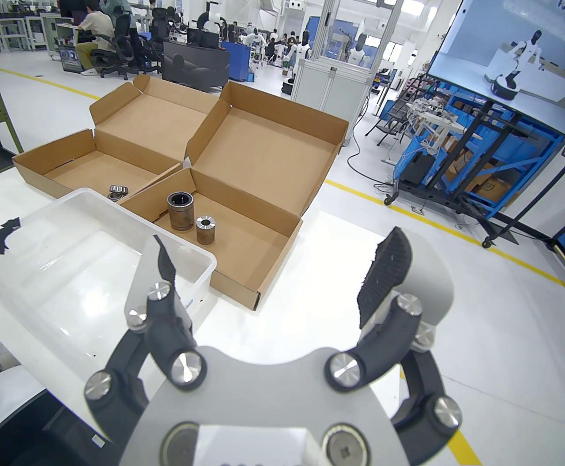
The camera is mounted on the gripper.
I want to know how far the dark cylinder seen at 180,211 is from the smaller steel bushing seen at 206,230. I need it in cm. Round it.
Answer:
7 cm.
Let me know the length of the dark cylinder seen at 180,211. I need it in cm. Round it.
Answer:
8 cm.
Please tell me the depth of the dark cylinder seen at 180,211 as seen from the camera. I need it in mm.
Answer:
424 mm.
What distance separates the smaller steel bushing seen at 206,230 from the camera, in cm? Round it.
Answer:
42 cm.
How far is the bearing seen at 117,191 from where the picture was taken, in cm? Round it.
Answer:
47 cm.
